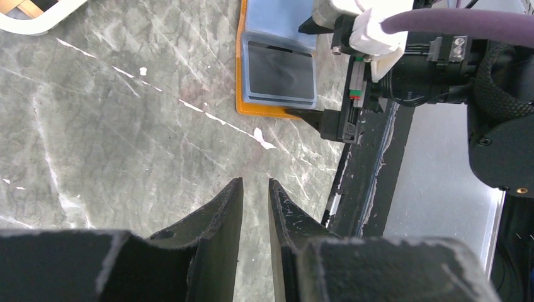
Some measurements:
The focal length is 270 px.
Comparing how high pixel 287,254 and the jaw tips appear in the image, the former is lower.
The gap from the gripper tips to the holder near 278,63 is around 18.2 cm.
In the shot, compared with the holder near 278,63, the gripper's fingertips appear lower.
